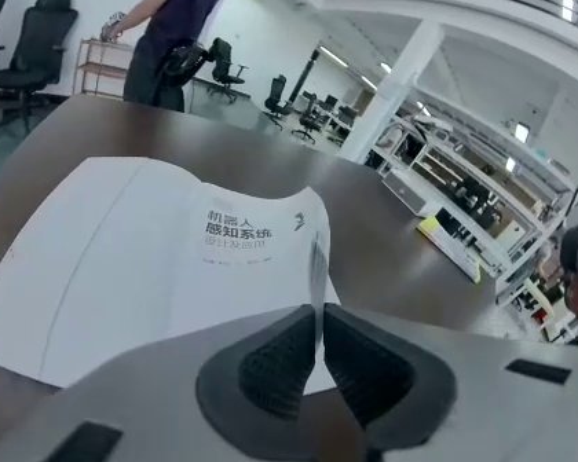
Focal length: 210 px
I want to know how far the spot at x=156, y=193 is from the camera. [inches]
9.6 inches
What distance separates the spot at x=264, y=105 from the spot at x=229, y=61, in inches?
51.6 inches
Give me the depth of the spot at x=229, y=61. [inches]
135.6 inches
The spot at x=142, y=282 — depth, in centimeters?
16.7 centimeters
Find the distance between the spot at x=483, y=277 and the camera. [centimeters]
54.9 centimeters
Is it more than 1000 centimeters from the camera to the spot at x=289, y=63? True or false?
false
